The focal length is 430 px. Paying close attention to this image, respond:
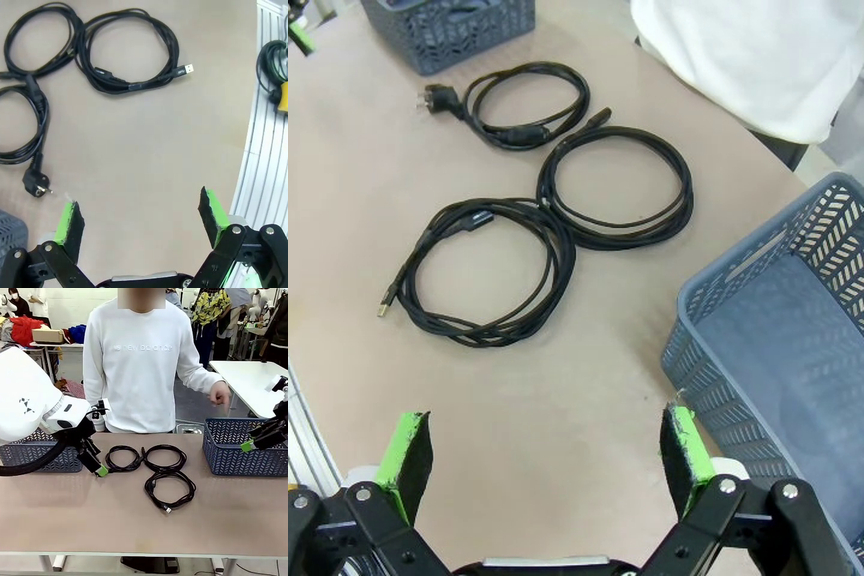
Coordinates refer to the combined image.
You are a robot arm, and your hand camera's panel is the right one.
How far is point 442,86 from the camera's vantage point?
1.648 ft

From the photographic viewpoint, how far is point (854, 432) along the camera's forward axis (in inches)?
13.84

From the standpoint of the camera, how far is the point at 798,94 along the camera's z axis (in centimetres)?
43.6

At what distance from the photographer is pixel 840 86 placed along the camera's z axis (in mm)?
406

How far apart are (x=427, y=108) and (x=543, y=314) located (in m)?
0.338

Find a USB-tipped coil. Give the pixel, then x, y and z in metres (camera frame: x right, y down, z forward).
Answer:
[472, 218], at (-0.107, -0.072, 0.439)

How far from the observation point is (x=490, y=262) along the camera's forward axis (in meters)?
0.429

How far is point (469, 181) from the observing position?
1.542 ft

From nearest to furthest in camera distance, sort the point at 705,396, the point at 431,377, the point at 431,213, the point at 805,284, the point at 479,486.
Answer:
the point at 705,396, the point at 479,486, the point at 431,377, the point at 805,284, the point at 431,213

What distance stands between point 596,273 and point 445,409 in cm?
19.3

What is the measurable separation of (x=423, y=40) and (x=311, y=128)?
0.208m

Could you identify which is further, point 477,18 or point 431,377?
point 477,18

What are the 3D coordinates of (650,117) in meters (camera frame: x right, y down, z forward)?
(0.096, -0.214, 0.512)

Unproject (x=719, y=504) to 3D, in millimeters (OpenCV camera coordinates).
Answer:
(36, 53, 95)

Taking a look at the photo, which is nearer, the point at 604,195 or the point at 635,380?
the point at 635,380

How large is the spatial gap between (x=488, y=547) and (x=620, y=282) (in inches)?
10.75

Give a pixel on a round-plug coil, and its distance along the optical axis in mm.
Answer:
(524, 128), 462 mm

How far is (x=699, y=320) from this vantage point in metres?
0.384

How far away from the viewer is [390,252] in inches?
17.10
